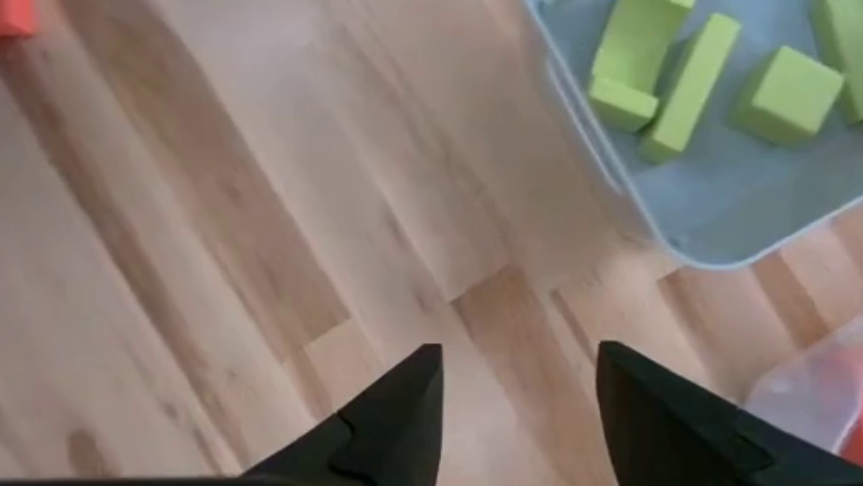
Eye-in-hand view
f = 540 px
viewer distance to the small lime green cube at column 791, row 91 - 9 in
